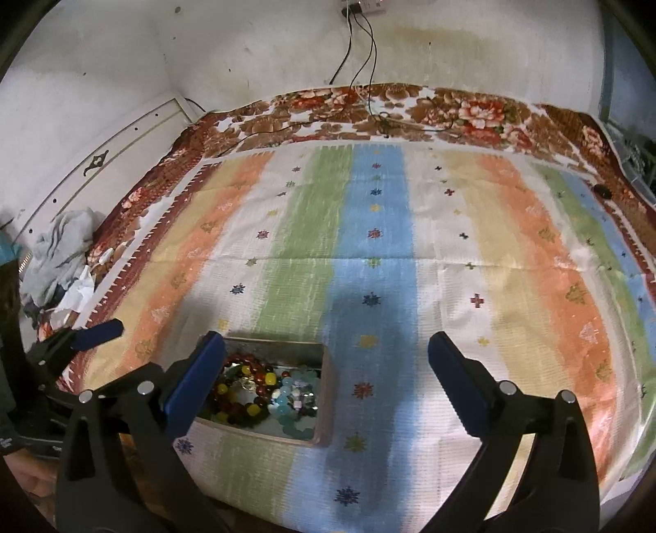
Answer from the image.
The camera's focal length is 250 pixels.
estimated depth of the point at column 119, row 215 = 60.2 centimeters
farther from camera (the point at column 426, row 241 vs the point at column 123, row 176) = The point at column 123, row 176
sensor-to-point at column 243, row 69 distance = 83.3 centimeters
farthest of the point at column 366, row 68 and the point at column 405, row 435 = The point at column 366, row 68
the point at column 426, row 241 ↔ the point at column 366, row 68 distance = 85.6 centimeters
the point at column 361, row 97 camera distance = 79.9 centimeters
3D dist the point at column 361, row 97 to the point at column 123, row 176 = 99.1 centimeters
